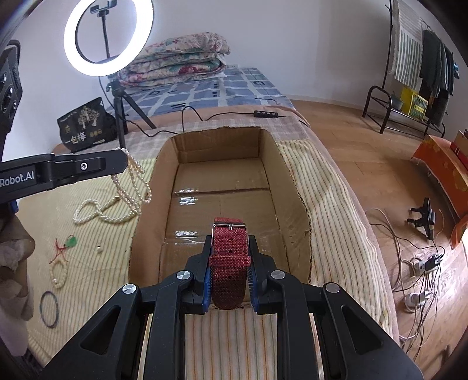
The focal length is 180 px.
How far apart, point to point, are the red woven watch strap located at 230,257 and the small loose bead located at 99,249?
24.7 cm

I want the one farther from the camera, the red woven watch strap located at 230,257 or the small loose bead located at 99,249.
The small loose bead

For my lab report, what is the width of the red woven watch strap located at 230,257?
2.1 cm

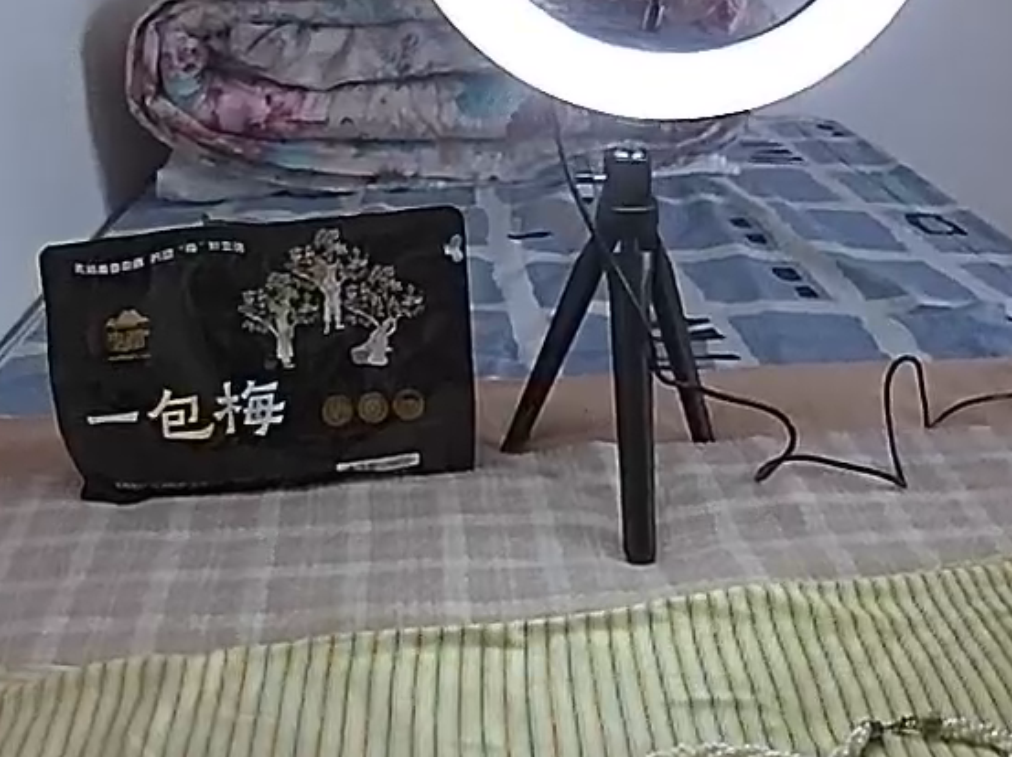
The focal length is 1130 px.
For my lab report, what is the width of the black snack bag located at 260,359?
14.5 cm

